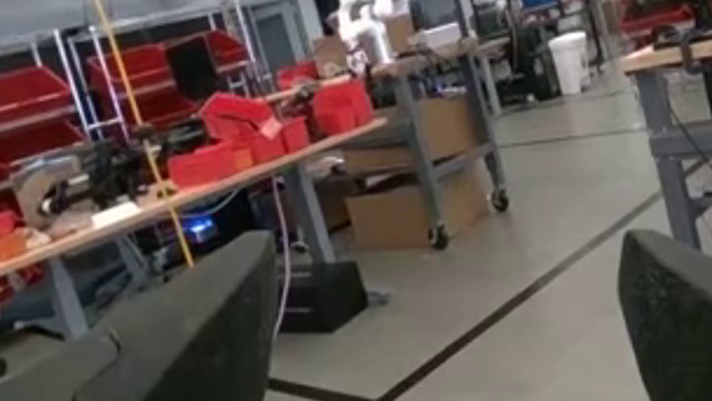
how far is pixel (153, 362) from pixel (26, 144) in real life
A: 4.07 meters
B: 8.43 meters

A: 4.07 meters

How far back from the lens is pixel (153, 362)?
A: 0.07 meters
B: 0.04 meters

A: 0.07 meters

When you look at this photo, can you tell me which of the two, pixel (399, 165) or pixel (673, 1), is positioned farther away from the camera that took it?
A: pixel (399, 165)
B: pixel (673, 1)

A: pixel (399, 165)

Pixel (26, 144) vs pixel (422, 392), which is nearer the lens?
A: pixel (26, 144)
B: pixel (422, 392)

B: pixel (422, 392)

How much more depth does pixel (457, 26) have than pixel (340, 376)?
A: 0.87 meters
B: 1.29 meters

A: 0.87 meters

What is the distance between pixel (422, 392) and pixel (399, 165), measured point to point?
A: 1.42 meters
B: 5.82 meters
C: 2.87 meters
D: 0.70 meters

A: 1.42 meters

